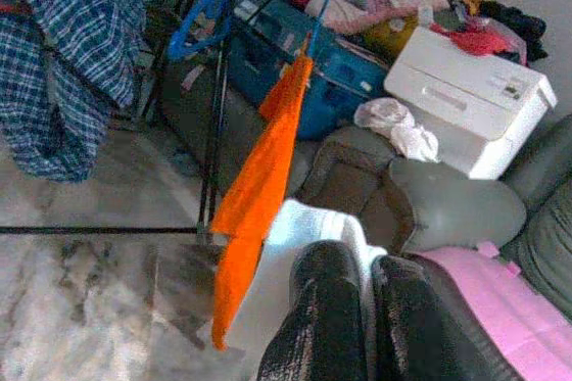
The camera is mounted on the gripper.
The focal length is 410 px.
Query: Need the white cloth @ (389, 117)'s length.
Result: Approximately 22.0 cm.
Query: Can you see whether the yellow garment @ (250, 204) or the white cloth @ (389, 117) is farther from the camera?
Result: The white cloth.
